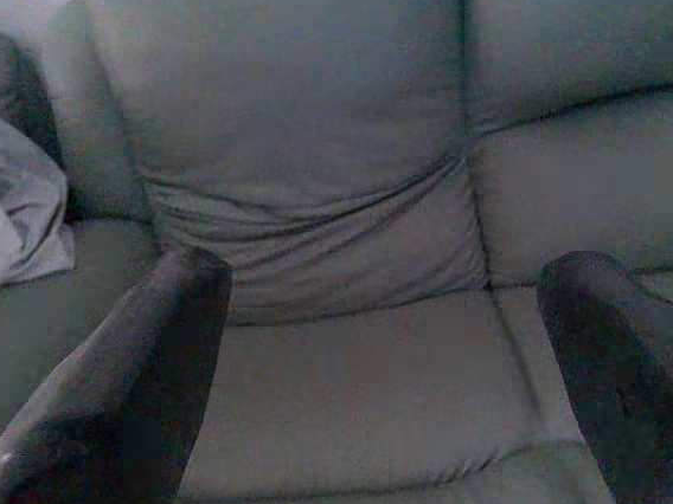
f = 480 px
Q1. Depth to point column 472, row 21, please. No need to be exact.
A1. ~67 cm

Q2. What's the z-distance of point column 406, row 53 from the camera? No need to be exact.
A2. ~66 cm

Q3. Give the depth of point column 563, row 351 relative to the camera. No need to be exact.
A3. ~9 cm

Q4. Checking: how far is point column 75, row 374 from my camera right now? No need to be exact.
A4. ~6 cm

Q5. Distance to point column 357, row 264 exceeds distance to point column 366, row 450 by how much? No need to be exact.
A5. ~21 cm

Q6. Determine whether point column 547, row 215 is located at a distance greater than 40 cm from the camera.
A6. yes

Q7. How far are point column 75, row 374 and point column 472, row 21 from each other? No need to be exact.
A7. ~73 cm

